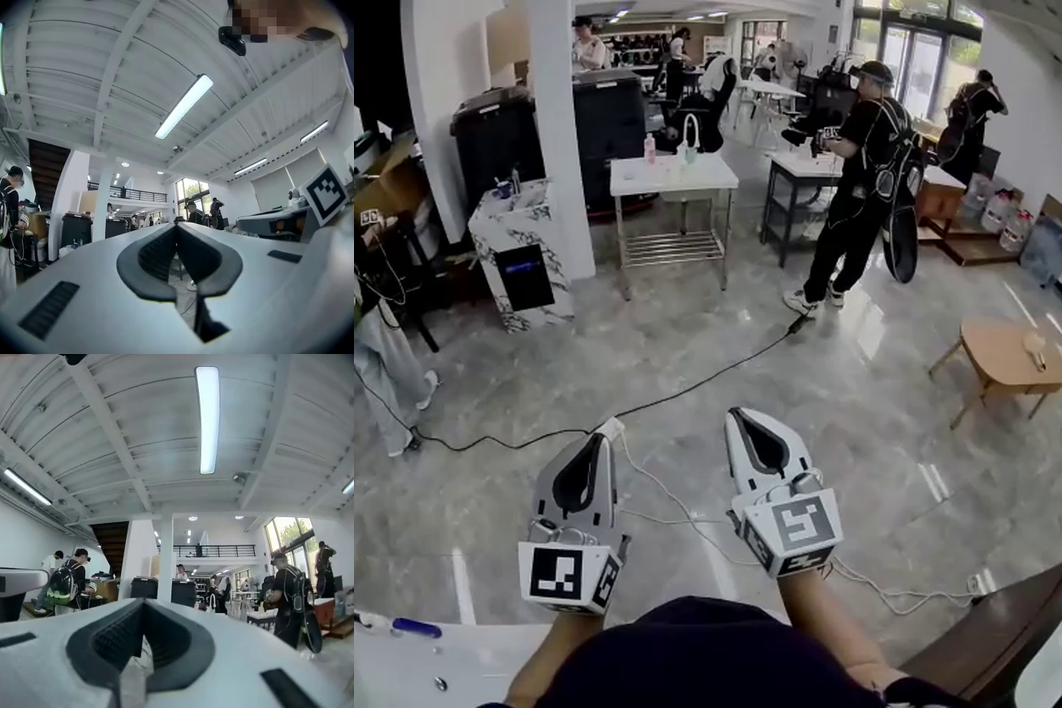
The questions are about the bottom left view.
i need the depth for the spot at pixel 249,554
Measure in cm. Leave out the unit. 479.9
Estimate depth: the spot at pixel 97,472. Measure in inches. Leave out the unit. 64.5
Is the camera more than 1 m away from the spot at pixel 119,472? Yes
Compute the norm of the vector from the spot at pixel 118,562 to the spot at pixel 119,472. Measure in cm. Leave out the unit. 295.3
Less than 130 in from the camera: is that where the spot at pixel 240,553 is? No
